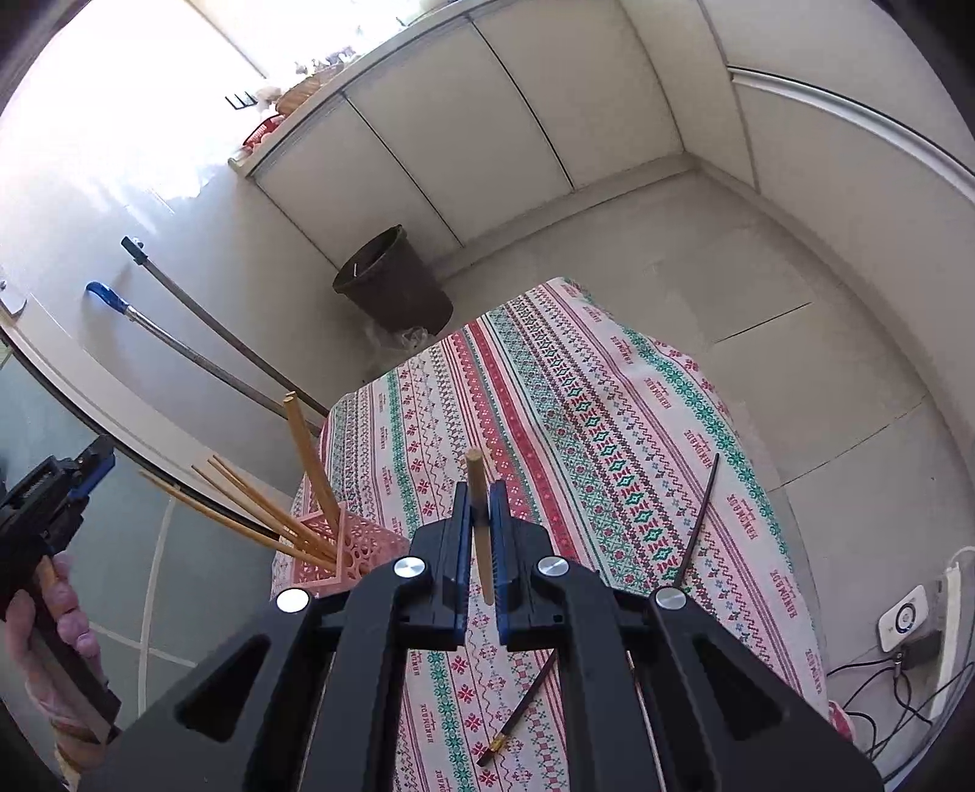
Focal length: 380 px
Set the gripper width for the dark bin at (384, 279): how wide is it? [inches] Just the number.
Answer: 8.3
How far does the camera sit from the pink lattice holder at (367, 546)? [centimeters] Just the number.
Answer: 32.3
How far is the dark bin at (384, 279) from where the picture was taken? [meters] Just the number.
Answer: 0.918
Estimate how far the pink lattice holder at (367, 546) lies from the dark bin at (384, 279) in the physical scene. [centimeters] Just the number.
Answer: 76.3
